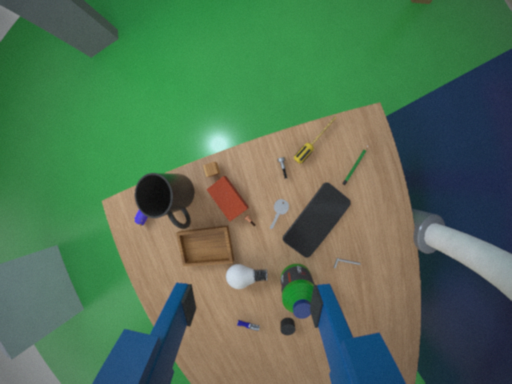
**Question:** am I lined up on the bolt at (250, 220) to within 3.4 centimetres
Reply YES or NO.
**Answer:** NO

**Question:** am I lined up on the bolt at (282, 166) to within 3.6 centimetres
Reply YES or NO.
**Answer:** NO

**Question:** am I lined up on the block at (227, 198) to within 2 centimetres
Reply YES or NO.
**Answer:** NO

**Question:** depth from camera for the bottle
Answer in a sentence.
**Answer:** It's roughly 33.8 centimetres from the lens.

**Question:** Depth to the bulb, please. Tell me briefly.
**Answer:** Around 40.1 centimetres.

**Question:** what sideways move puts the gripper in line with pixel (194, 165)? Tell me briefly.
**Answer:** Maybe 12.3 centimetres left.

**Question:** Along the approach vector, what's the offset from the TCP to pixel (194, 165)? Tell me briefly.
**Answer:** 31.9 centimetres in the pointing direction.

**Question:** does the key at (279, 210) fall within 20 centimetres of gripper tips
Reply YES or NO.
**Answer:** NO

